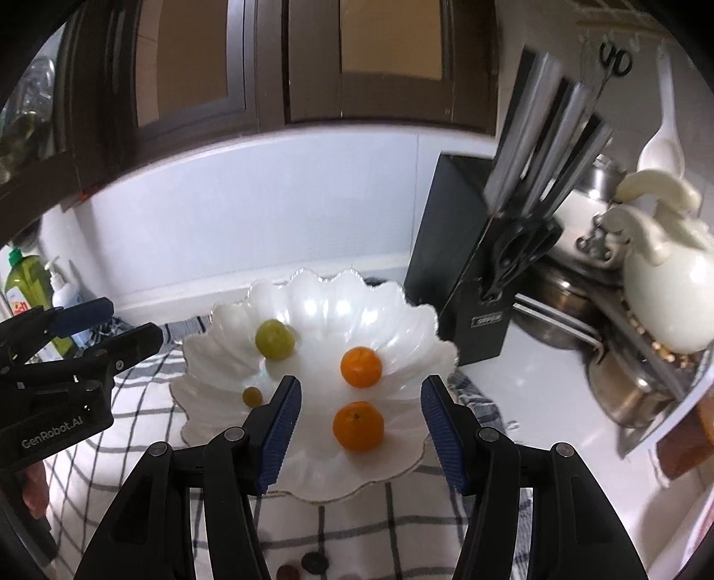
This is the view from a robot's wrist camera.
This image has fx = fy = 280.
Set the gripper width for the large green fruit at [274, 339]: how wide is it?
0.050 m
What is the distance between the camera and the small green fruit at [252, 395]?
0.261 m
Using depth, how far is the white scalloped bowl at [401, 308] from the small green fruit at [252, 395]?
0.196 m
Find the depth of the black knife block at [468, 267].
0.237 m
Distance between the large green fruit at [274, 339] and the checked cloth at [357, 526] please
0.214 m
